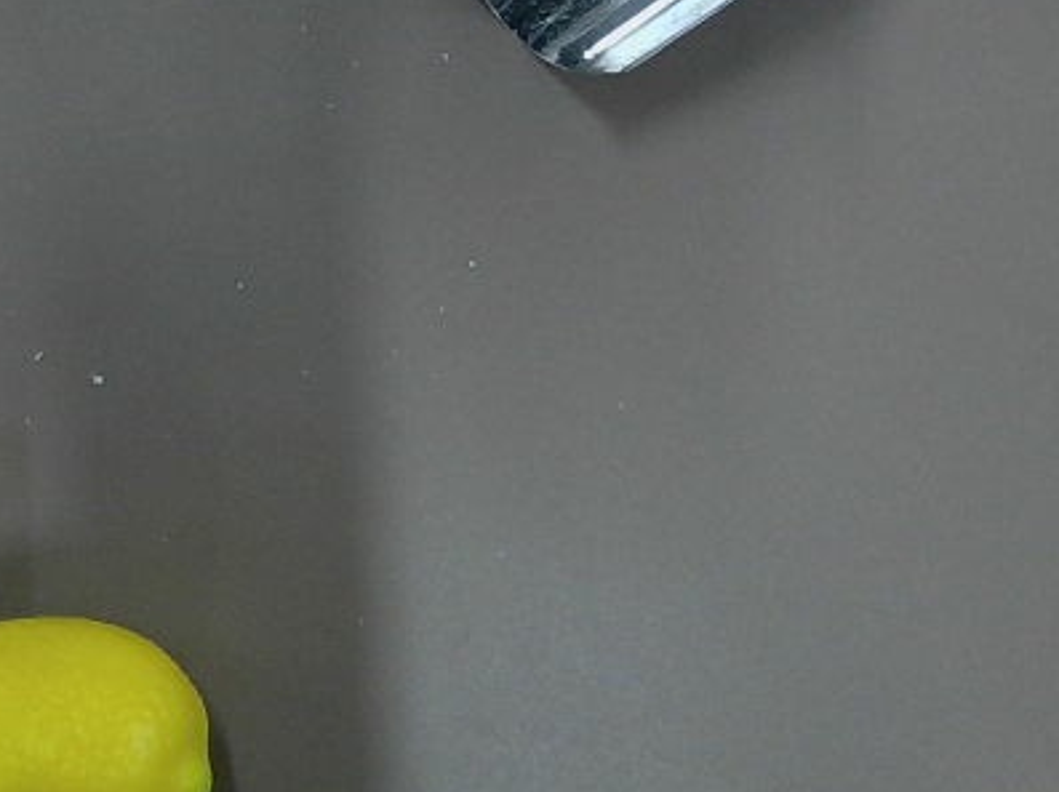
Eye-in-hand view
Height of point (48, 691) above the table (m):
0.049
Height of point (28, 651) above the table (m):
0.041
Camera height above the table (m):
0.372
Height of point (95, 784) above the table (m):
0.054
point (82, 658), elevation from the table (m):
0.040
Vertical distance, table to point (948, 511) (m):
0.000
